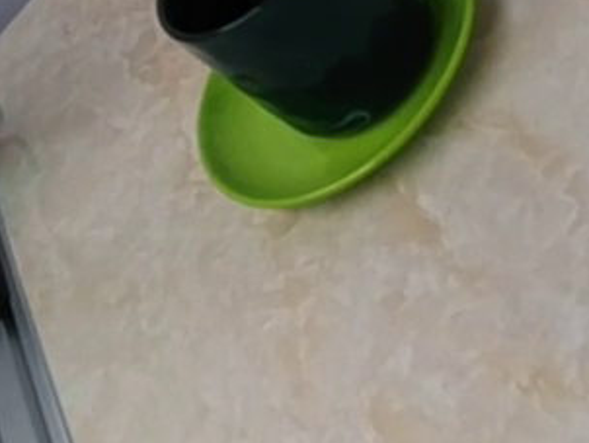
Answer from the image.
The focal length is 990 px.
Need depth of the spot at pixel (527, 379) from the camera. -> 31.7 cm
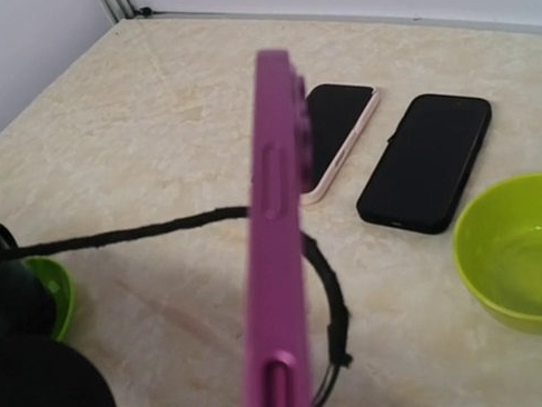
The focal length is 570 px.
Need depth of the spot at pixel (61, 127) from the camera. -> 73.4 cm
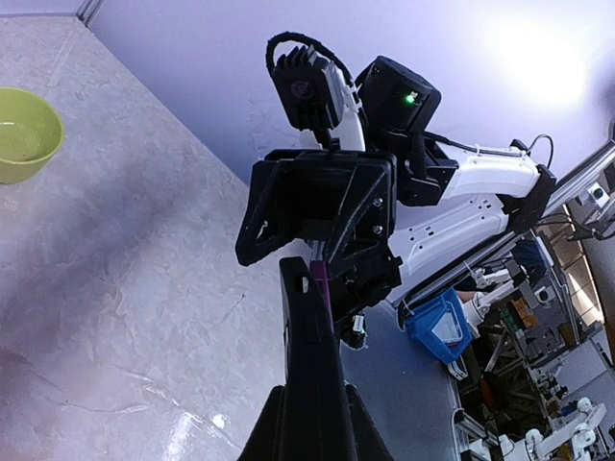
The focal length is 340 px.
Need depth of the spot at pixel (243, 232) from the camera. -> 20.5 cm
